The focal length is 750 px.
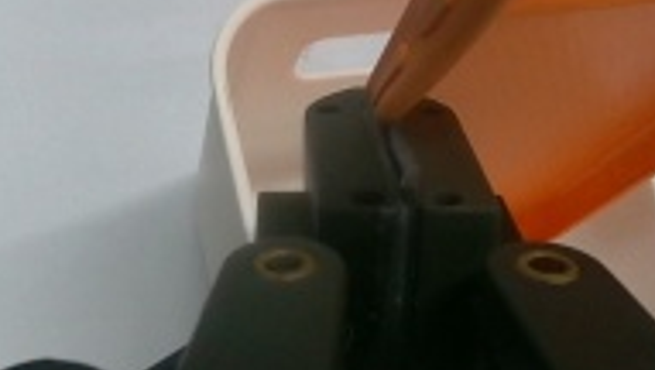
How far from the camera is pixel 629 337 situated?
0.068 metres

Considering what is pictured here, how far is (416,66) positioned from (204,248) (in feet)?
0.448

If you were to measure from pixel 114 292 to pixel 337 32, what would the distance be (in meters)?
0.104

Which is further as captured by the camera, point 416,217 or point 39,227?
point 39,227

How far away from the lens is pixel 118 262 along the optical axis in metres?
0.223

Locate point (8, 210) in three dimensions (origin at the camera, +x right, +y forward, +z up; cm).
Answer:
(-9.5, 21.9, -0.8)

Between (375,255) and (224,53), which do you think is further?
(224,53)

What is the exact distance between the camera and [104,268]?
22.2 centimetres

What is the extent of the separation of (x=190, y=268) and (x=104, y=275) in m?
0.025

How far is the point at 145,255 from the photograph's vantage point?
0.741 ft

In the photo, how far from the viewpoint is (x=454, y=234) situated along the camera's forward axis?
0.087 m

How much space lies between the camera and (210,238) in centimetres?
20.2

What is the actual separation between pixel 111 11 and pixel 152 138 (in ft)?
0.149

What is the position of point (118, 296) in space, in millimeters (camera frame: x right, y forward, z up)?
(-62, 220, -33)

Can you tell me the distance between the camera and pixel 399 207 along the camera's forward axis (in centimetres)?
9.0

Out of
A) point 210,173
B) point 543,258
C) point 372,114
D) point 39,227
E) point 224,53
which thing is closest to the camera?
point 543,258

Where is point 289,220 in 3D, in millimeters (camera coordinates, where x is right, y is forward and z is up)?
(-5, 98, -5)

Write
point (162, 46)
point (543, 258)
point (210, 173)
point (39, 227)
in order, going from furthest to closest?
point (162, 46) > point (39, 227) > point (210, 173) > point (543, 258)

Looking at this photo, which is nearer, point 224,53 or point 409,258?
point 409,258

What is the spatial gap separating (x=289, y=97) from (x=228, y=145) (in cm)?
6.6

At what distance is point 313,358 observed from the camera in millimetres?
67

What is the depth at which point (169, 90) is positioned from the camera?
0.243 metres

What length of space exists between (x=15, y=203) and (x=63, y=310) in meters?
0.035
